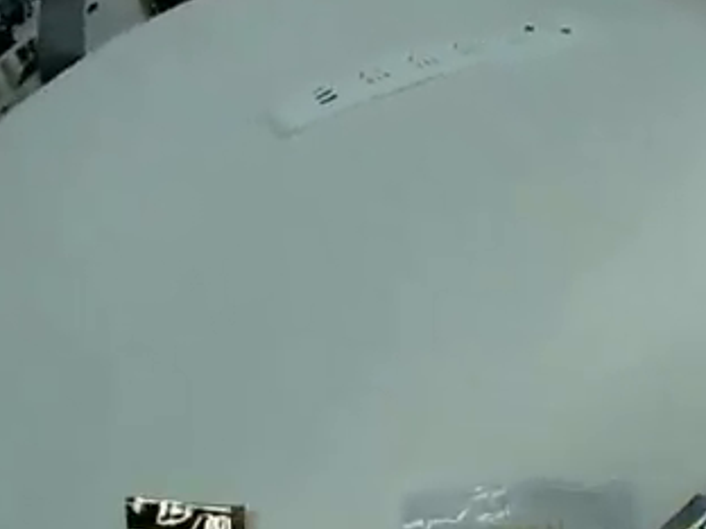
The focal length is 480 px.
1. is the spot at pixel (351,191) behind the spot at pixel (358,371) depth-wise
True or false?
true
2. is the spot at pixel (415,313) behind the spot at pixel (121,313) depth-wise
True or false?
false
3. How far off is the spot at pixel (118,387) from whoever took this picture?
approximately 22.3 centimeters
